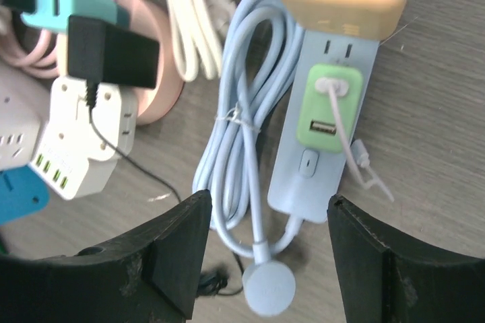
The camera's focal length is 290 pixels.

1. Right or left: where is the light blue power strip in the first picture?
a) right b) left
b)
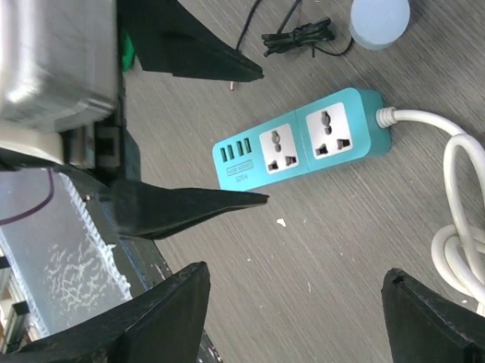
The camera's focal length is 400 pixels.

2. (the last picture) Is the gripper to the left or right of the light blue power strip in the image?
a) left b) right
a)
